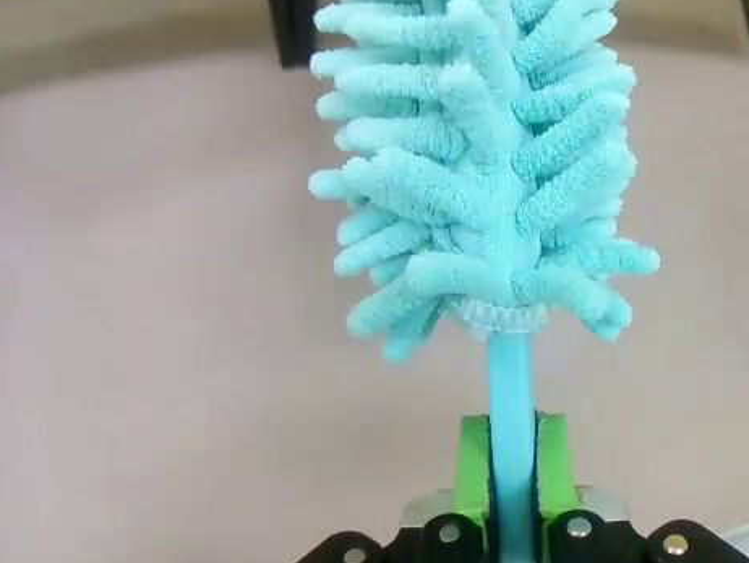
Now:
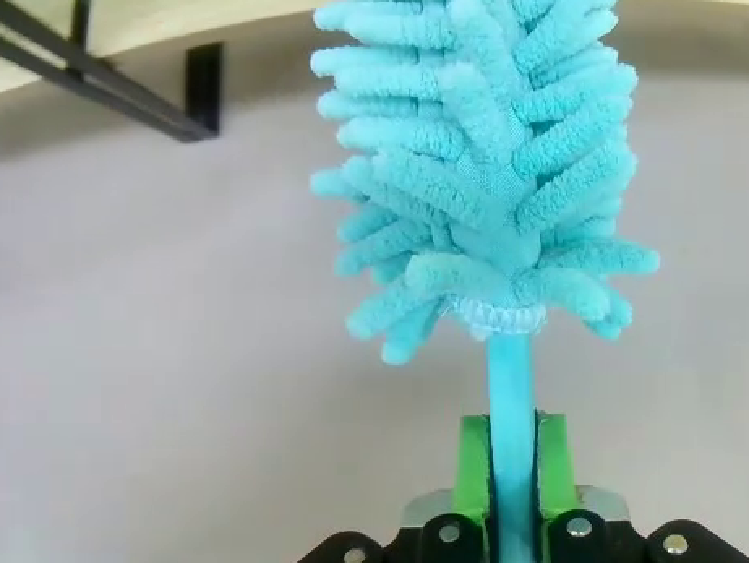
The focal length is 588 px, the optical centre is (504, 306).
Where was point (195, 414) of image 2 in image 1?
[281, 308]
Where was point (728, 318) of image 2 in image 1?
[733, 237]
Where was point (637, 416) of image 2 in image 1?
[670, 315]
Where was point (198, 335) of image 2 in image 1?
[293, 230]
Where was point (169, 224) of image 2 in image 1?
[272, 130]
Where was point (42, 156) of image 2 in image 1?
[141, 66]
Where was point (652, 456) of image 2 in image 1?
[684, 353]
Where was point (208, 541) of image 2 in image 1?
[279, 445]
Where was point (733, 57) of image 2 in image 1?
[722, 38]
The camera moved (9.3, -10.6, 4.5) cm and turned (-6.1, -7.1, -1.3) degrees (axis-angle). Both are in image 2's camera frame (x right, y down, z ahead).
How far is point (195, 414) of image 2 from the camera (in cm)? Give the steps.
In image 1: (281, 308)
Lens distortion: too large to triangulate
Estimated depth ~ 32.2 cm
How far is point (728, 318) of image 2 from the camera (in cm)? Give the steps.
In image 1: (733, 237)
Lens distortion: too large to triangulate
Estimated depth ~ 37.2 cm
